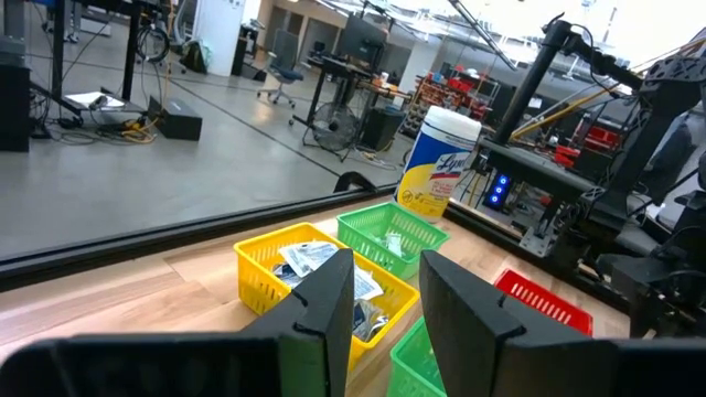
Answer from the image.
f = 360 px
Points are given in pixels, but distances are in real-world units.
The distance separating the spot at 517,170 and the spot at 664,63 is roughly 46.9 cm.
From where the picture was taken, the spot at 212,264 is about 40.9 cm away.
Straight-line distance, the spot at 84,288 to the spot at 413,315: 34.4 cm.
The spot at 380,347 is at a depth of 37.1 cm.
